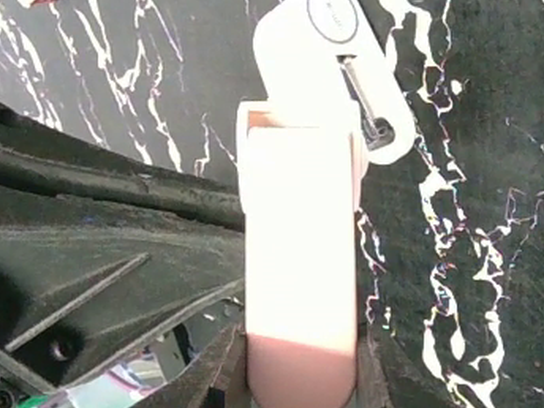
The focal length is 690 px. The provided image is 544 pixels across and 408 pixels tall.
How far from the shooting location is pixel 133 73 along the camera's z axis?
37.1 cm

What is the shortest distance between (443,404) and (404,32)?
161 mm

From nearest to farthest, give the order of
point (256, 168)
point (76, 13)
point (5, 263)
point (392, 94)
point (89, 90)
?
point (256, 168), point (5, 263), point (392, 94), point (76, 13), point (89, 90)

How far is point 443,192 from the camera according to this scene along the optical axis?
9.63 inches

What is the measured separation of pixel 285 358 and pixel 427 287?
0.153 metres

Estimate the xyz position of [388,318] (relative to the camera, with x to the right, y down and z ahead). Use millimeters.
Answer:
(53, 52, 302)

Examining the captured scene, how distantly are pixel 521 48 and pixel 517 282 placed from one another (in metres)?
0.084

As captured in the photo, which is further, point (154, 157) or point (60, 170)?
point (154, 157)

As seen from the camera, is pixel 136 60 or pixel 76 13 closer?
pixel 136 60

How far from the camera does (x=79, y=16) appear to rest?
0.385 m

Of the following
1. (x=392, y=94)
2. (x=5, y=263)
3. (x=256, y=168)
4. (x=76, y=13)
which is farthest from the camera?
(x=76, y=13)

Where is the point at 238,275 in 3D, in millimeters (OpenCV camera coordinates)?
(-9, 20, 192)

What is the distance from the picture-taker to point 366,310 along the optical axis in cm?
31.2

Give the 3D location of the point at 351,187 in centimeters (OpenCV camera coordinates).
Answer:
(1.5, -0.3, 12.8)

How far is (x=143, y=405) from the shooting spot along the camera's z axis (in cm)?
9.7

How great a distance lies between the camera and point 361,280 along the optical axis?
0.997ft

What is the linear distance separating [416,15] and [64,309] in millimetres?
139

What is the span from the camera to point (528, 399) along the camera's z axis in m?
0.256

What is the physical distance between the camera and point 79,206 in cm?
18.2

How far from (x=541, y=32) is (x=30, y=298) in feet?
0.529

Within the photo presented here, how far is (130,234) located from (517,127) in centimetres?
12.1

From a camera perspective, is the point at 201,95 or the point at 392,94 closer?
the point at 392,94

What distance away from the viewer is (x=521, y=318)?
0.242 meters
